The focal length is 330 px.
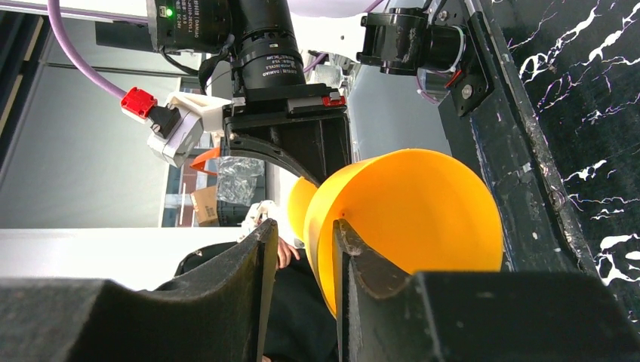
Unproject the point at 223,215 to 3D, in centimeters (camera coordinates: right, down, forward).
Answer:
(-69.0, 21.9, 231.3)

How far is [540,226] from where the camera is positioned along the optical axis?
34.9 cm

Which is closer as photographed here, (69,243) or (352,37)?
(352,37)

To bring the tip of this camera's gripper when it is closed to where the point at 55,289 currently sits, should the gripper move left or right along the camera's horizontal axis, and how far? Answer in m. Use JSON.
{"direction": "left", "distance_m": 0.019}

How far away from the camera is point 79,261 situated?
2.096m

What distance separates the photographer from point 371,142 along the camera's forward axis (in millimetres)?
839

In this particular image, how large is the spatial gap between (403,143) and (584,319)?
0.658 metres

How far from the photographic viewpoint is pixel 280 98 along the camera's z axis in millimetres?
254

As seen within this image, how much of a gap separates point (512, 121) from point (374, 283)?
39.5 centimetres

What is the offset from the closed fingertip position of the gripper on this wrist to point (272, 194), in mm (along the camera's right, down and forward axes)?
(-334, 57, 2167)

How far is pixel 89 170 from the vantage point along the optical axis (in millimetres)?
2479

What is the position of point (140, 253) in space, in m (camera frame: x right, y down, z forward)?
(-1.206, 0.464, 2.171)

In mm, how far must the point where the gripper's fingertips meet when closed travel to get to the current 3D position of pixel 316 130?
138

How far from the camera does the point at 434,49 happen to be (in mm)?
452

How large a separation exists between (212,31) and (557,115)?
337 mm

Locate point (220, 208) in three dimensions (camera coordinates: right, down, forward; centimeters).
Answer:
(-70.3, 16.9, 228.6)

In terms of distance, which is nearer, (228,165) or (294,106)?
(294,106)

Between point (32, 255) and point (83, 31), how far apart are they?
2073mm

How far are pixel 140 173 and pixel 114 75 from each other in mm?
1025

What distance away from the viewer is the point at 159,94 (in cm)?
291.1

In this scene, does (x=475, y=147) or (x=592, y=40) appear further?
(x=475, y=147)

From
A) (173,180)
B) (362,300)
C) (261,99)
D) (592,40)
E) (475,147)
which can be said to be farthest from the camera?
(173,180)

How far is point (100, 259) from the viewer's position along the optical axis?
2120mm

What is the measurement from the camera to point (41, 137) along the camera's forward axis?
98.09 inches

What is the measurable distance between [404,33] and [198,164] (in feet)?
8.312

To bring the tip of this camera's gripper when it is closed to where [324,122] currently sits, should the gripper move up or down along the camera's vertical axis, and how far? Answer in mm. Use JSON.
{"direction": "up", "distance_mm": 69}

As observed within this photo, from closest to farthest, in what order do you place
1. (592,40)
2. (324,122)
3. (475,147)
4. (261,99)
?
(261,99) → (324,122) → (592,40) → (475,147)
